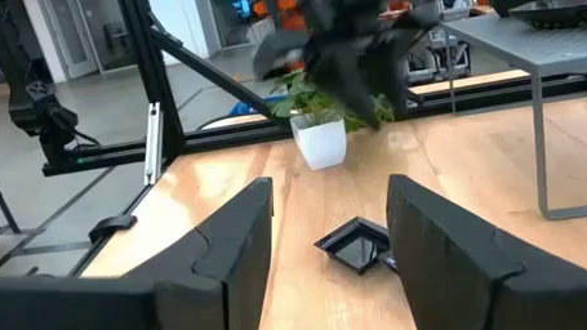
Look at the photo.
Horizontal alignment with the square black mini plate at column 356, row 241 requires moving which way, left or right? right
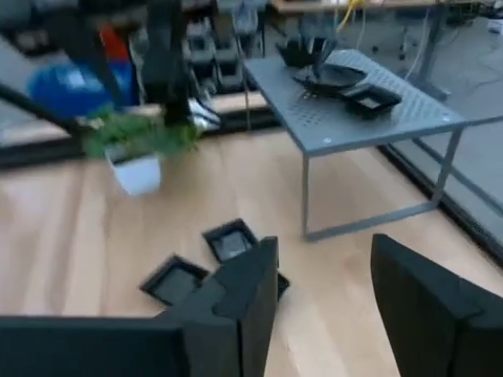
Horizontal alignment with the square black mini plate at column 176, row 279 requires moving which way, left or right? left
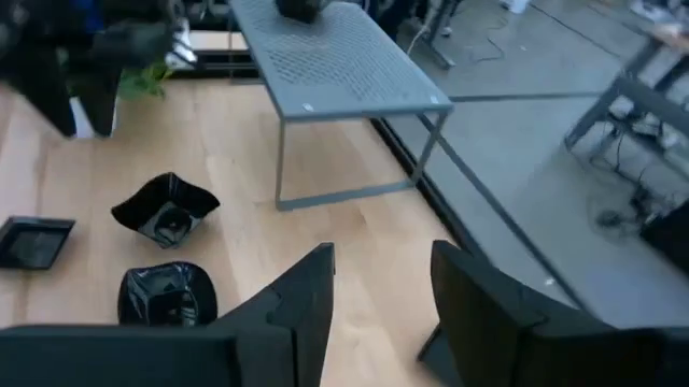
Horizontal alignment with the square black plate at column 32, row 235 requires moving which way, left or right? left
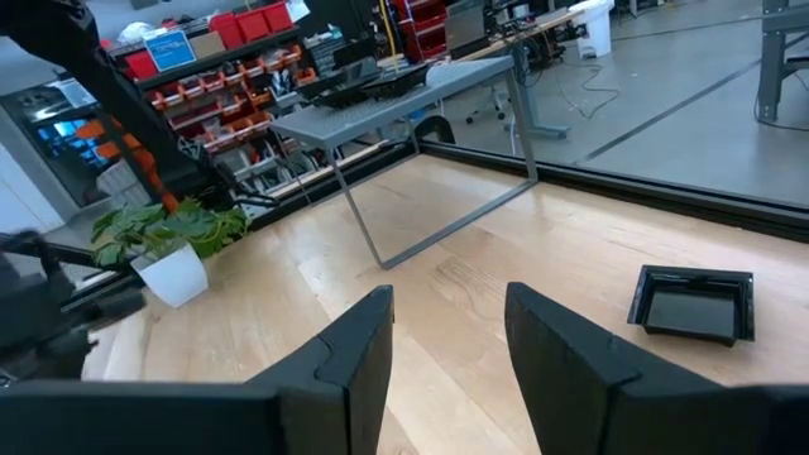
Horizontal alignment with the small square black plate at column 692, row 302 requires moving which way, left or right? right
